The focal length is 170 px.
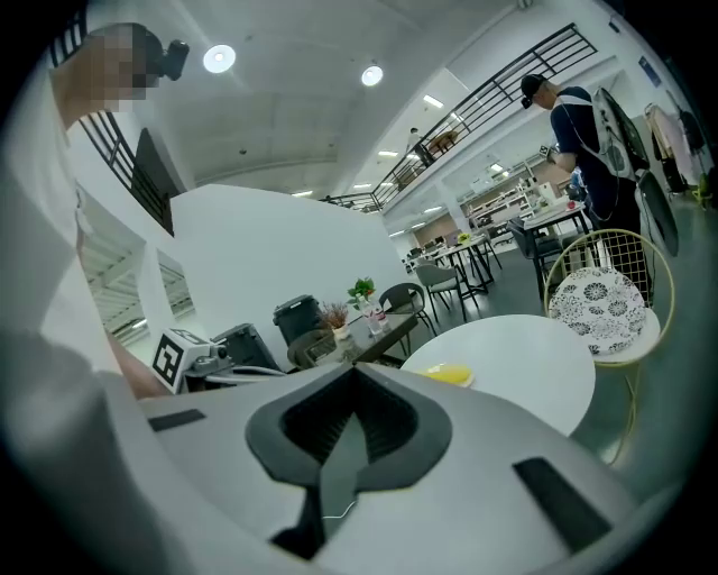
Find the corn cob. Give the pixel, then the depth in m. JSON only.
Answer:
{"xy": [449, 374], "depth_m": 0.351}

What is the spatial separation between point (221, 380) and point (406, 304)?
2046 millimetres

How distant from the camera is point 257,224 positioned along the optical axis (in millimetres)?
2509

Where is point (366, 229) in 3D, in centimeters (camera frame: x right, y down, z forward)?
(16.4, -118.9, 351.3)

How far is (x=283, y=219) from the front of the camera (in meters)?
2.731

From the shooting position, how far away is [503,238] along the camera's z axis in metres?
3.300

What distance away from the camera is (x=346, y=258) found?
3090 millimetres

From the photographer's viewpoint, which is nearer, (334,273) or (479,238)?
(479,238)

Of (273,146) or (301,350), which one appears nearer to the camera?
(301,350)

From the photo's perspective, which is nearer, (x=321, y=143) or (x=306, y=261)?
(x=306, y=261)

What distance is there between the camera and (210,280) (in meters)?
2.033

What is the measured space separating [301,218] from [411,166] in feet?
12.142

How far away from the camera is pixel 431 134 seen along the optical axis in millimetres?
3480

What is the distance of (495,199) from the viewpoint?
3.126 meters

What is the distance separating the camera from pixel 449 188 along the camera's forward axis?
3845 millimetres

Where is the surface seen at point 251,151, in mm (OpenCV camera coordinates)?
(-3118, -3931, 3707)

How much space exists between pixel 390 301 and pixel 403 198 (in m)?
3.988

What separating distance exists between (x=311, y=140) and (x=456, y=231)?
5176mm
